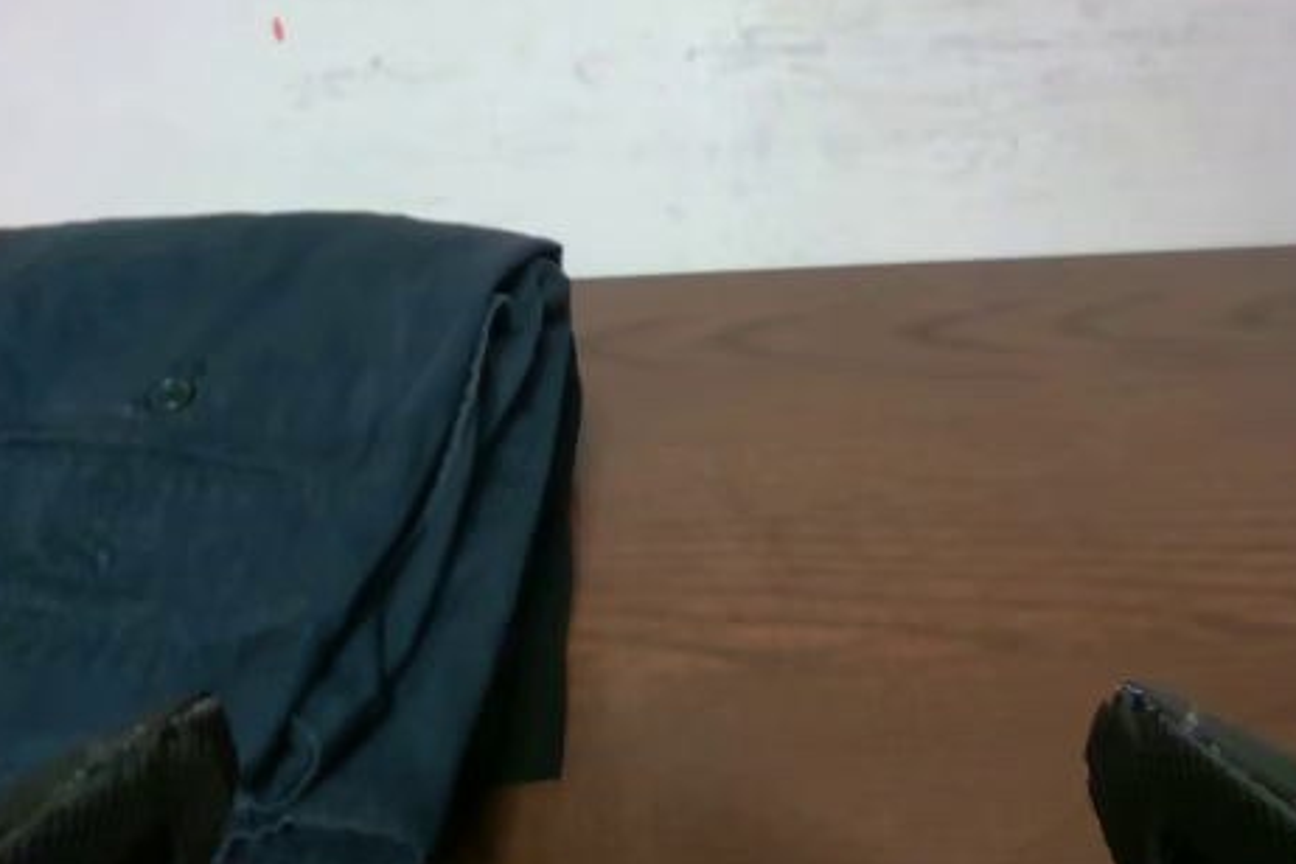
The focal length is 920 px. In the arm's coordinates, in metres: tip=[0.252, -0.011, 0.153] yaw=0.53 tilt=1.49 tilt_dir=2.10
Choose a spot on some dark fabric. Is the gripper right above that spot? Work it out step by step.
Dark fabric: pixel (169, 455)
Going straight down, the gripper lands: below the picture
Gap right in the picture ~ -0.148 m
Gap up in the picture ~ 0.159 m
Picture right, in the arm's axes = (cos(yaw), sin(yaw)) = (cos(0.53), sin(0.53)) = (0.863, 0.506)
Picture up, in the arm's axes = (-sin(yaw), cos(yaw)) = (-0.506, 0.863)
Move = gap right * picture right + gap up * picture up = -0.148 * (0.863, 0.506) + 0.159 * (-0.506, 0.863) = (-0.208, 0.062) m
New position = tip + move = (0.252, -0.011) + (-0.208, 0.062) = (0.044, 0.051) m
Length of the move = sqrt((-0.208)**2 + 0.062**2) = 0.217 m
Lined up (within 0.02 m)? 0.217 >= 0.02, so no
